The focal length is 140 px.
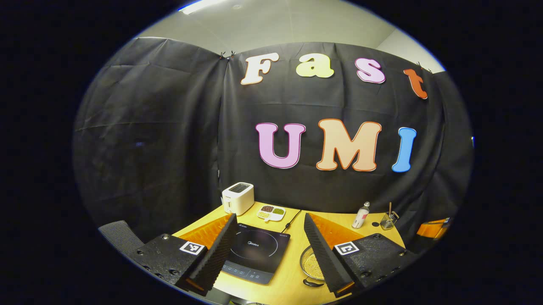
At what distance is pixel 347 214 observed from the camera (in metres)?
0.691

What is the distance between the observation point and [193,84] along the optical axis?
0.663m

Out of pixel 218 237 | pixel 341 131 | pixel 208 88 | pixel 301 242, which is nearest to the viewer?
pixel 218 237

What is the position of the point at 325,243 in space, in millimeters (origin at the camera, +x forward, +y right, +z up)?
(77, 41, -77)

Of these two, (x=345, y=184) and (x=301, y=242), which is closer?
(x=301, y=242)

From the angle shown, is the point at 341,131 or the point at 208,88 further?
the point at 208,88

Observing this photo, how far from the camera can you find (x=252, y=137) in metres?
0.835

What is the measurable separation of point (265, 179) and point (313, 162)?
1.066 ft

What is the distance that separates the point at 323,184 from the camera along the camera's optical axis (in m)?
0.700

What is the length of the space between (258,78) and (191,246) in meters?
0.940

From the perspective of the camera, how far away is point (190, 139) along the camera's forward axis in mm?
754

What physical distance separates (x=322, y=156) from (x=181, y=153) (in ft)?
2.701

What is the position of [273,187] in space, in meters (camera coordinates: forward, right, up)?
(0.822, 0.010, -0.230)

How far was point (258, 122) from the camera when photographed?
2.609ft

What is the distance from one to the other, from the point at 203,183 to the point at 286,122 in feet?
2.464

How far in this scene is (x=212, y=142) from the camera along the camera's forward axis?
0.921m

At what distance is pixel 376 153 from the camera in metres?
0.564

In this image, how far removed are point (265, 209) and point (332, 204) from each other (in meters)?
0.415

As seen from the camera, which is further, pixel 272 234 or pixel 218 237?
pixel 272 234

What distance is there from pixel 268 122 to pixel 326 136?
1.108 feet

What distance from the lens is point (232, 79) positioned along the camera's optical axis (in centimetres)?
82.5

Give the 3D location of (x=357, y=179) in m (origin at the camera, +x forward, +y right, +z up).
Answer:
(0.625, 0.465, -0.151)

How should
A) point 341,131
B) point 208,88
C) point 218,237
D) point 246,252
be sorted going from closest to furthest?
point 218,237 < point 246,252 < point 341,131 < point 208,88
